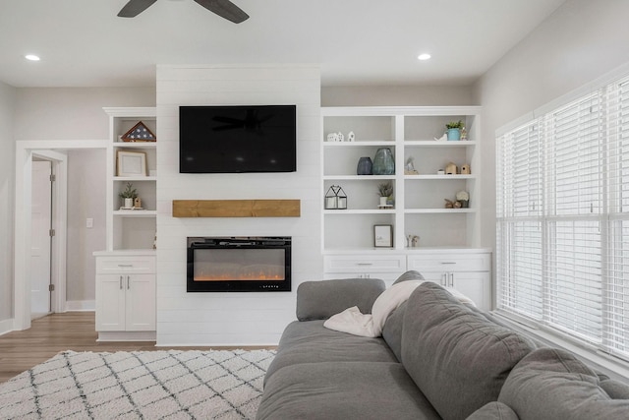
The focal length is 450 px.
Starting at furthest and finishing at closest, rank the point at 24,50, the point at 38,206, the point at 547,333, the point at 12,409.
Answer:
the point at 38,206
the point at 24,50
the point at 547,333
the point at 12,409

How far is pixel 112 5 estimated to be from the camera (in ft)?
10.5

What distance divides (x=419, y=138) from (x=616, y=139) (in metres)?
2.60

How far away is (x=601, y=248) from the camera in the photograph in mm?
2709

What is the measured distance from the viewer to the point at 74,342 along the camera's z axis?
452cm

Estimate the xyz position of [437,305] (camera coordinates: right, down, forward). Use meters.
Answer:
(0.50, 0.39, 1.83)

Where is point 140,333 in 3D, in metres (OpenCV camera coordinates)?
(-1.79, 1.27, 4.59)

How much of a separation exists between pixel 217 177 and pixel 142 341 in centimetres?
185

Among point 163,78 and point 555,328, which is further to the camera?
point 163,78

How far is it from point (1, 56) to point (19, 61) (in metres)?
0.15

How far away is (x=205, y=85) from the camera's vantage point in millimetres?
4418

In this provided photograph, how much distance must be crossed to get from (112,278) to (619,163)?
440cm

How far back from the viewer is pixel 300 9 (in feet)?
10.7

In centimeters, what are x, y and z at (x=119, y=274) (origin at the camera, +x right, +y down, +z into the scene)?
(-198, 66, 455)

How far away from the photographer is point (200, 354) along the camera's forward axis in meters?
3.95

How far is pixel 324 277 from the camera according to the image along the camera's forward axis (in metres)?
4.43

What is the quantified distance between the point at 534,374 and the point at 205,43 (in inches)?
145

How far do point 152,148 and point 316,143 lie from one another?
77.5 inches

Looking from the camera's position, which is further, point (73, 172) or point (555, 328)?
point (73, 172)

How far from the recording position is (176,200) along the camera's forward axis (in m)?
4.37

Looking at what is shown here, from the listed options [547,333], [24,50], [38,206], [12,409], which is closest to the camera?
[12,409]

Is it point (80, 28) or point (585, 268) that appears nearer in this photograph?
point (585, 268)

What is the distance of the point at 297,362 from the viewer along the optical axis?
2150 millimetres
